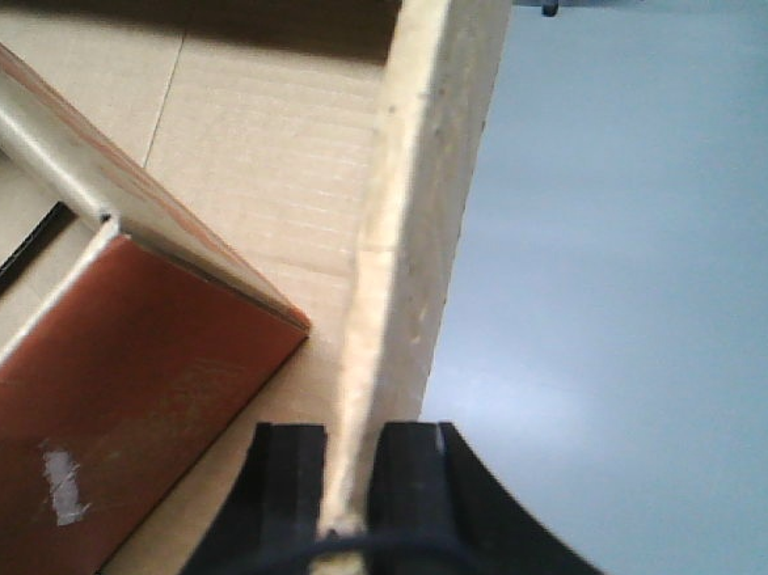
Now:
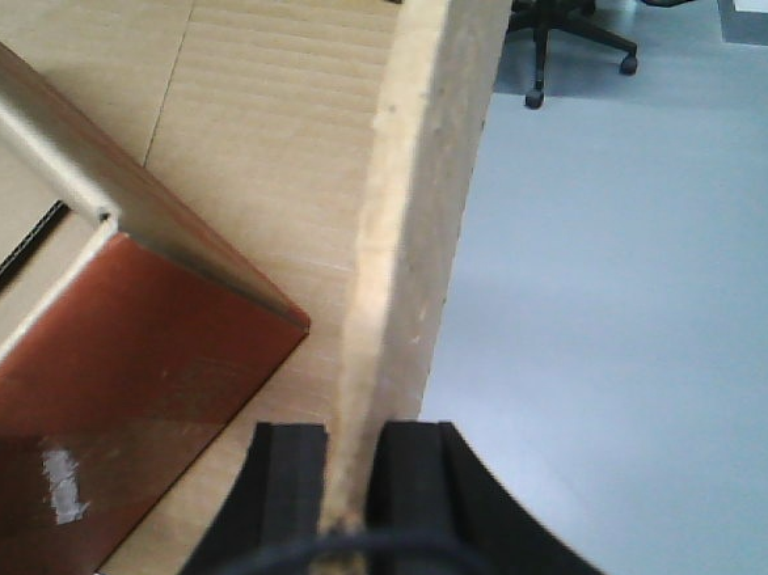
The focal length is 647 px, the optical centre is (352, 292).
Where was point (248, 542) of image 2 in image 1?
on the gripper
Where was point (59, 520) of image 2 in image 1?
[60, 522]
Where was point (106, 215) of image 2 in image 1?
[107, 216]
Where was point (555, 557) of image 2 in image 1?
on the gripper
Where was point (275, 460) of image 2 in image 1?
on the gripper
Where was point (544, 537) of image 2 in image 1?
on the gripper
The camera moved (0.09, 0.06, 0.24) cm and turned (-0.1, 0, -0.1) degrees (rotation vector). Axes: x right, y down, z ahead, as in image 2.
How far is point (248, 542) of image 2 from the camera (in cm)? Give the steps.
In image 1: it moves with the camera, so can't triangulate
Depth by eye ≈ 8.4 cm
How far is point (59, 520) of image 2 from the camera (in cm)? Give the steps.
In image 1: (60, 522)
Lens distortion: small
Without the rotation = (60, 522) rotated by (0.1, 0, 0.1) degrees = (60, 520)
Shift in x = 60 − 59 = 1 px, too small to triangulate
Depth by eye ≈ 24.5 cm
